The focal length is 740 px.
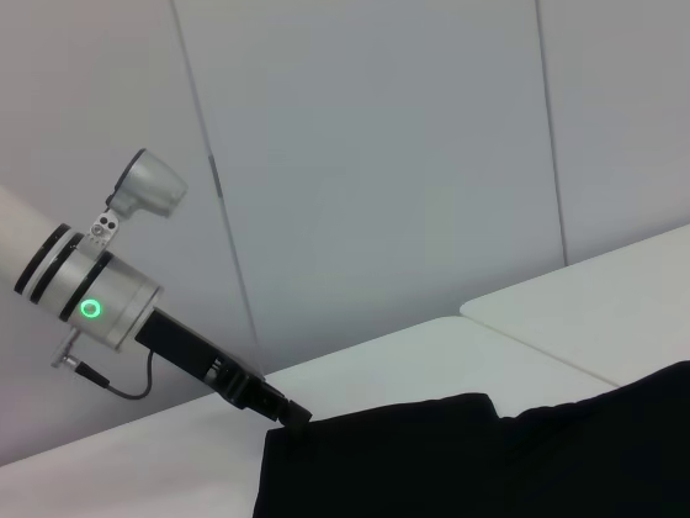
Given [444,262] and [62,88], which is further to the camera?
[444,262]

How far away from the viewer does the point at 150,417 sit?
712mm

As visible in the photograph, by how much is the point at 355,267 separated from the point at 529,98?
0.27 meters

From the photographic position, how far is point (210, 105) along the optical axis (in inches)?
28.65

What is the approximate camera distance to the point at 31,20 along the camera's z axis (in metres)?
0.66

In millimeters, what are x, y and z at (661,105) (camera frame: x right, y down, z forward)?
(379, -184, 896)

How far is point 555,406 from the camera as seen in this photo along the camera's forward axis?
0.57 m

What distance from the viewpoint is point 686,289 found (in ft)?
2.45

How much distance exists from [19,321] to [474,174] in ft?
1.62

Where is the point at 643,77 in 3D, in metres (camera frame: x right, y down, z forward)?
(0.351, -0.214, 0.878)

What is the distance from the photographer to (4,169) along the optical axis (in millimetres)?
685

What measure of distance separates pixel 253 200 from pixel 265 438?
25.9 centimetres

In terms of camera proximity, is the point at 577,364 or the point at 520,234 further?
the point at 520,234

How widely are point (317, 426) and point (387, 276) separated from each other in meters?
0.26

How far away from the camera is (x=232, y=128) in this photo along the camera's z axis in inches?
29.12

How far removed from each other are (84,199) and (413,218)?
0.34 meters

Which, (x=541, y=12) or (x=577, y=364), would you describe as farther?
(x=541, y=12)

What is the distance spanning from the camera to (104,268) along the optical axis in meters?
0.47

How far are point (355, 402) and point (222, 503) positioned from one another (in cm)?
15.4

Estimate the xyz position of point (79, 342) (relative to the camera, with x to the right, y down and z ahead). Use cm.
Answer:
(-26.1, 8.2, 74.4)

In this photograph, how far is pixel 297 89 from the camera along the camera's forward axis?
751mm

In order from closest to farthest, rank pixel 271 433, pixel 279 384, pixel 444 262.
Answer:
pixel 271 433 < pixel 279 384 < pixel 444 262

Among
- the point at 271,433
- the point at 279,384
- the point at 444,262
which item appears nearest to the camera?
the point at 271,433
